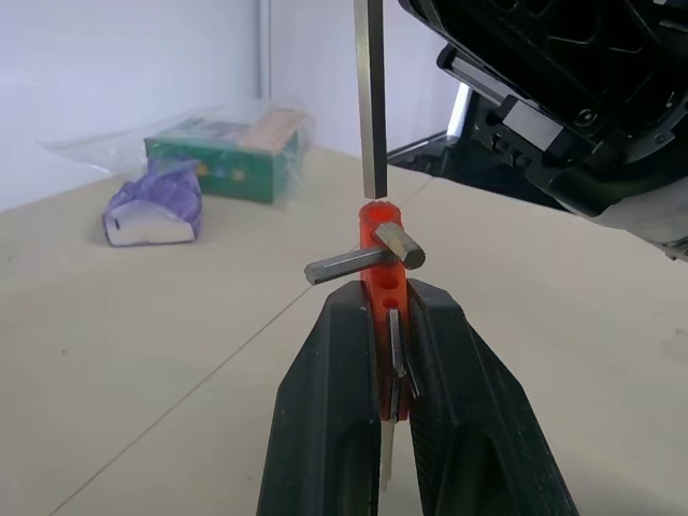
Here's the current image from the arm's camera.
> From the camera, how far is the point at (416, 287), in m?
about 0.087 m
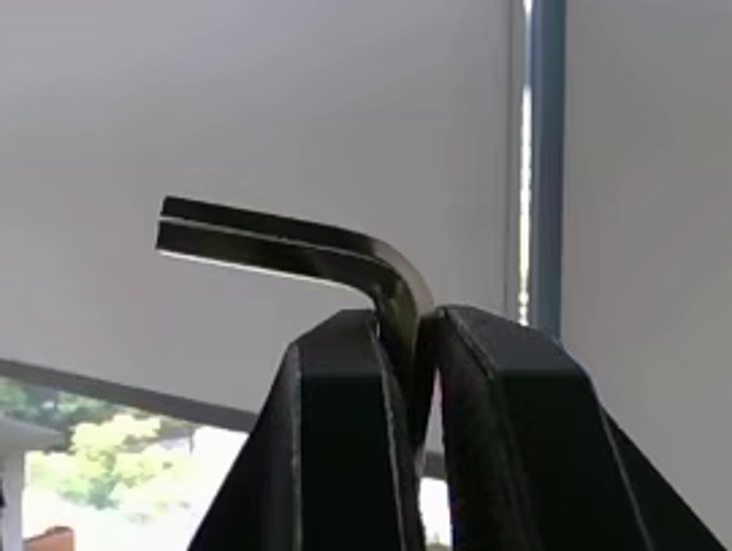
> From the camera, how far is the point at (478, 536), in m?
about 0.074 m
